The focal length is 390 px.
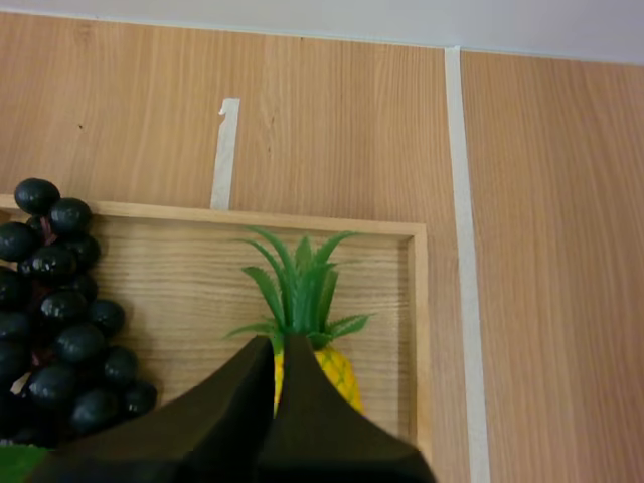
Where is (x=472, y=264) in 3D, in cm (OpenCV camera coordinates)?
(9.8, 1.2, 25.7)

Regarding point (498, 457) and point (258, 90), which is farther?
point (258, 90)

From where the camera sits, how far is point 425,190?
268 millimetres

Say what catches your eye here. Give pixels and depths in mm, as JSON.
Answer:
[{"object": "pineapple", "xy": [300, 292], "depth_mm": 184}, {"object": "grapes", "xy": [50, 333], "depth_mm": 187}]

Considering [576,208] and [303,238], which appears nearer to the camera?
[303,238]

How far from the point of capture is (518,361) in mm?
243

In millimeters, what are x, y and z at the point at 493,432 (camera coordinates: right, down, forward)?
(101, 112, 232)

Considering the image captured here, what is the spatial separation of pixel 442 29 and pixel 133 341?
0.296 m

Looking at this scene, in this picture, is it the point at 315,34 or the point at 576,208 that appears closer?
the point at 576,208

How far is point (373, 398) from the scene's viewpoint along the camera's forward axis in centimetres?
22.4

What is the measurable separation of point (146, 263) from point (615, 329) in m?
0.301

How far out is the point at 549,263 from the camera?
26.1 centimetres

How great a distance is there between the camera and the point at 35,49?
0.275 m

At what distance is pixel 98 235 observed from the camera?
235 mm

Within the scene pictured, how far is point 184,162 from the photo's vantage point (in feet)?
0.858

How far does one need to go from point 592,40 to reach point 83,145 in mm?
373

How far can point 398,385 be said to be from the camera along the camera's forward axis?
227 millimetres

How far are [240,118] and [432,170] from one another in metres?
0.139
